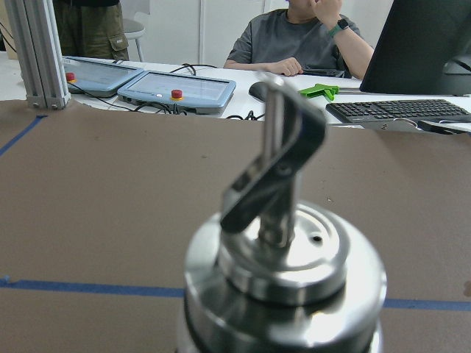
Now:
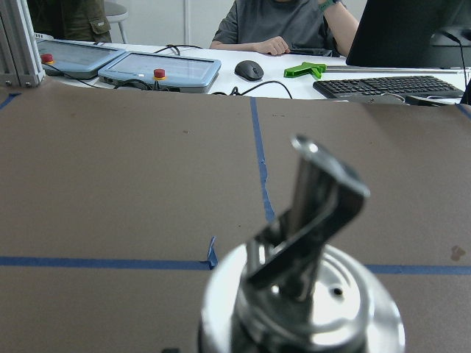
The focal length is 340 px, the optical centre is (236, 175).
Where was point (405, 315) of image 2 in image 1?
[419, 351]
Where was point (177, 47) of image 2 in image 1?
[193, 66]
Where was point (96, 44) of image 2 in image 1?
[115, 62]
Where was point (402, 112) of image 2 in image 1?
[414, 140]
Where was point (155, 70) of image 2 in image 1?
[173, 91]
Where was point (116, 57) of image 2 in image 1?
[135, 76]
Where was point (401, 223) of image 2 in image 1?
[414, 257]
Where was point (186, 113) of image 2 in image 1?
[204, 138]
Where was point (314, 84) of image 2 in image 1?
[327, 106]
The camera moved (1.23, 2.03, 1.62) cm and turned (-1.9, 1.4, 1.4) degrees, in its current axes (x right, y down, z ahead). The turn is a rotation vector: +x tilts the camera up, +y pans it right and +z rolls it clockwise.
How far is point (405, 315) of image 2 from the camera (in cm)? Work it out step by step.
Match in image 1: (419, 351)
Lens distortion: small
Without the rotation = (419, 351) rotated by (1.9, -1.4, -1.4) degrees = (410, 331)
Shift in y = 331 - 315 = 16 px
Pixels from centre = 331 - 175 = 156 px
Depth = (focal length * move down - pixels from centre * move ahead) / shift = (340 * 2.03 - 156 * 1.62) / 16 = (690.2 - 252.72) / 16 = 437.48 / 16 = 27.3 cm
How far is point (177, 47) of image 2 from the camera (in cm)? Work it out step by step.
Match in image 1: (193, 66)
Lens distortion: small
Without the rotation = (193, 66) rotated by (1.9, -1.4, -1.4) degrees = (181, 54)
Shift in y = 54 - 47 = 7 px, too small to triangulate
Depth by eye: about 120.5 cm
